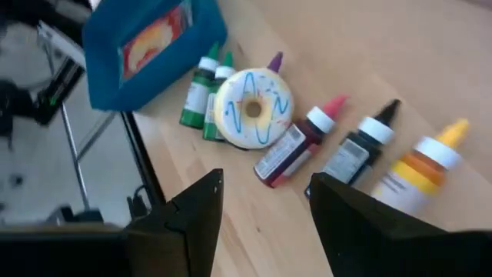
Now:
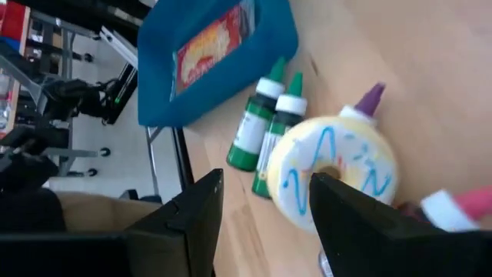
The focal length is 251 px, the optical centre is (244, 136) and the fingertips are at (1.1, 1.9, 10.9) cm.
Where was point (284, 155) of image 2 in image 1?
[223, 94]
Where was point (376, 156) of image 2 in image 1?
[278, 88]
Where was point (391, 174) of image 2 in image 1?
[289, 100]
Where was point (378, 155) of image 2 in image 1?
[280, 87]
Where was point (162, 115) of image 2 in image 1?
[113, 101]
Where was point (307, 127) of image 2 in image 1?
[237, 74]
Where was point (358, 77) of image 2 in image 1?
[268, 51]
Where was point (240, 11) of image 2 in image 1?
[180, 11]
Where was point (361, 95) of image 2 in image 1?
[270, 60]
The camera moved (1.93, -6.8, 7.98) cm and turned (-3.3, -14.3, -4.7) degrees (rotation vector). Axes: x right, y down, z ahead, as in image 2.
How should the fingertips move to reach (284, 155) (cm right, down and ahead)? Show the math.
Match in image 1: (223, 94)
Lens distortion: small
Corrected for the turn = (223, 94) rotated by (3.3, 14.3, 4.7) degrees = (290, 79)
Parallax in y = 79 - 155 = -76 px
Pixels from centre = 79 - 136 = -57 px
Depth = (focal length * move down - pixels from centre * move ahead) / parallax = (251 * (-6.8) - (-57) * 7.98) / (-76) = (-1706.8 - (-454.86)) / (-76) = -1251.94 / (-76) = 16.5 cm
Right of the camera = (x - centre x) * depth / focal length = (284 - 244) * 16.5 / 251 = 2.6 cm
Down from the camera = (y - centre y) * depth / focal length = (155 - 136) * 16.5 / 251 = 1.2 cm
Offset = (right, down, depth) - fingertips = (2.6, 1.2, 16.5) - (1.1, 1.9, 10.9) = (1.5, -0.7, 5.6) cm
Would the fingertips close on that exact spot? no
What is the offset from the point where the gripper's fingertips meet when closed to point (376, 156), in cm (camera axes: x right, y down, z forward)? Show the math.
Match in image 1: (278, 88)
Lens distortion: small
Corrected for the turn = (278, 88) rotated by (3.3, 14.3, 4.7) degrees = (351, 75)
Parallax in y = 75 - 156 = -81 px
Pixels from centre = 75 - 136 = -61 px
Depth = (focal length * move down - pixels from centre * move ahead) / parallax = (251 * (-6.8) - (-61) * 7.98) / (-81) = (-1706.8 - (-486.78)) / (-81) = -1220.02 / (-81) = 15.1 cm
Right of the camera = (x - centre x) * depth / focal length = (376 - 244) * 15.1 / 251 = 7.9 cm
Down from the camera = (y - centre y) * depth / focal length = (156 - 136) * 15.1 / 251 = 1.2 cm
Offset = (right, down, depth) - fingertips = (7.9, 1.2, 15.1) - (1.1, 1.9, 10.9) = (6.8, -0.7, 4.2) cm
Would the fingertips close on that exact spot? no
